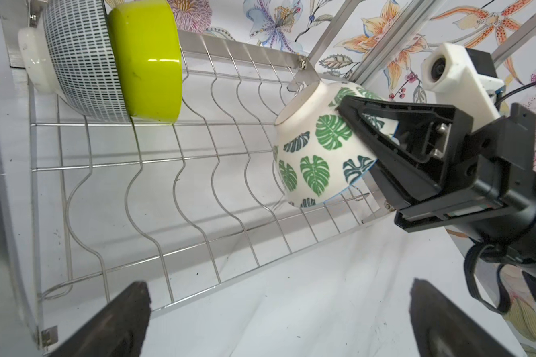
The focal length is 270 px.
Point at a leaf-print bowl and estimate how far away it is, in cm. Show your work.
Location: (323, 158)
Edge pixels: (324, 200), (327, 84)
Size in pixels = sqrt((327 - 324)^2 + (200 - 84)^2) = 116 px
Actual size ≈ 8.5 cm
Distance = focal length * actual size / size in pixels = 270 * 8.5 / 116 = 19.8 cm
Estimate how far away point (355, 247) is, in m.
0.374
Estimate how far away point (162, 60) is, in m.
0.224
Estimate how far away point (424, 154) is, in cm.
17.8
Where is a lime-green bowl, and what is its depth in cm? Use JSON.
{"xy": [141, 22], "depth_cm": 22.1}
